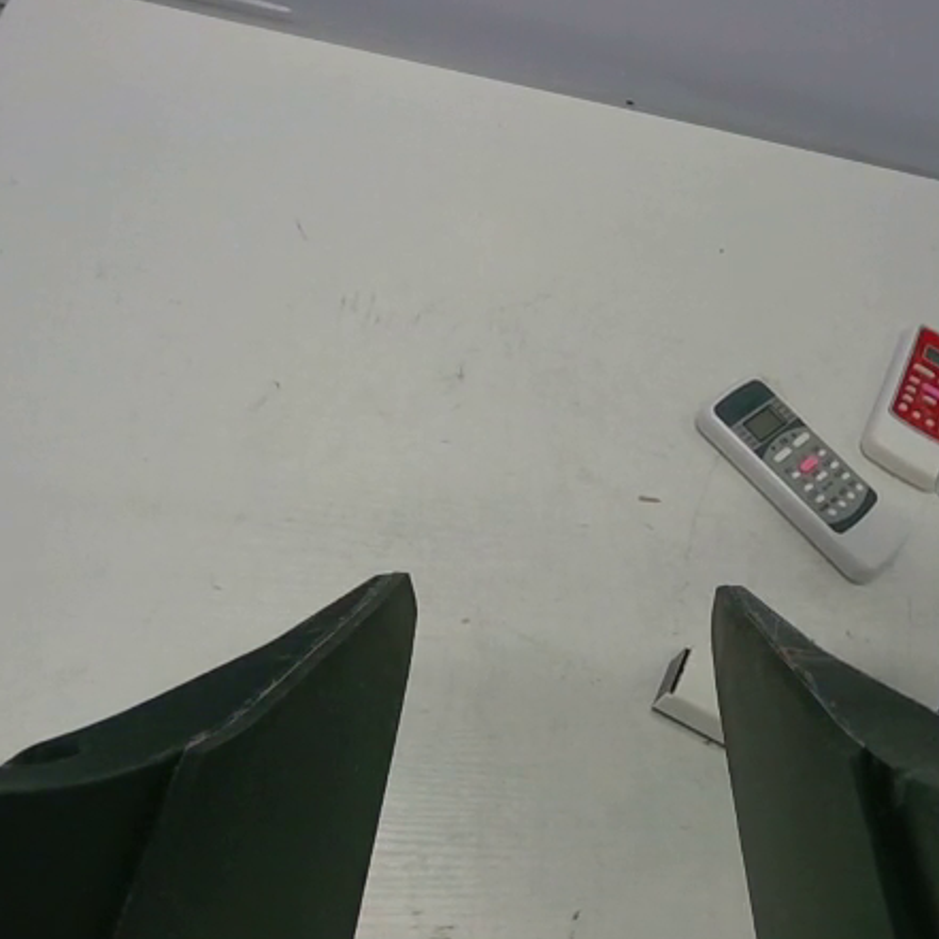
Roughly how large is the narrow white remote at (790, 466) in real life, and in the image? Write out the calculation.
True size ≈ 13.0 cm
Edge pixels: (719, 397), (889, 561)
Apparent size = sqrt((889 - 719)^2 + (561 - 397)^2) = 236 px
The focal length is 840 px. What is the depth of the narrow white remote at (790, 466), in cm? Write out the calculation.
Depth = focal length * true size / apparent size = 840 * 13.0 / 236 = 46.3 cm
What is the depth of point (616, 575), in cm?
42.0
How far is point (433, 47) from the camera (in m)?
0.62
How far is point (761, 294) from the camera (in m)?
0.56
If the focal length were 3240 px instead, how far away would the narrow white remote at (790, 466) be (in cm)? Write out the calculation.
Depth = focal length * true size / apparent size = 3240 * 13.0 / 236 = 178.5 cm
